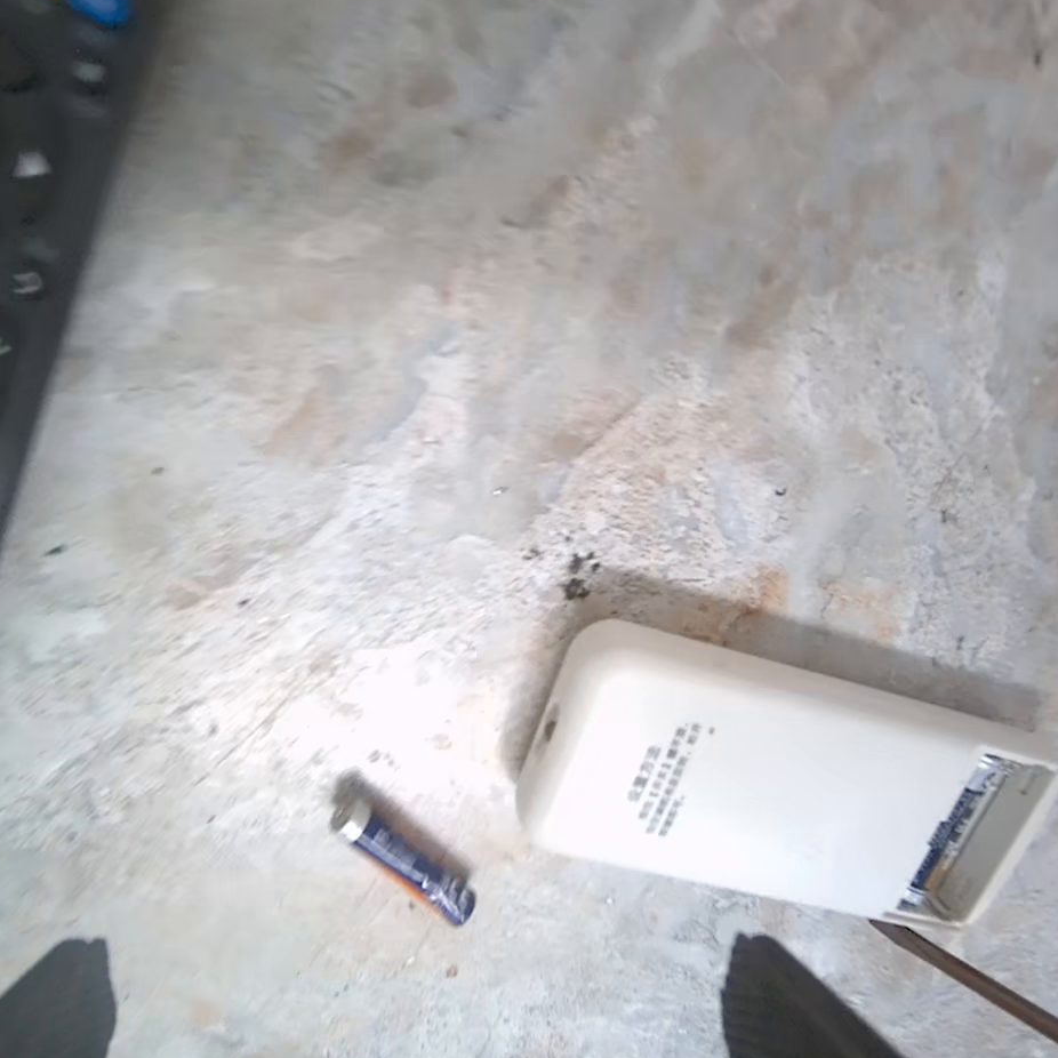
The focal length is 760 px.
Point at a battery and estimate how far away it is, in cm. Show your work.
Pixel: (361, 825)
Edge pixels: (338, 805), (470, 915)
Size in the image = sqrt((470 - 338)^2 + (915 - 805)^2) = 172 px
Real size ≈ 4.4 cm
Distance from the camera = focal length * real size / size in the image = 760 * 4.4 / 172 = 19.4 cm
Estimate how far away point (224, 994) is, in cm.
20.5
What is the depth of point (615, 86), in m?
0.145
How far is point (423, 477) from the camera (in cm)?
16.5
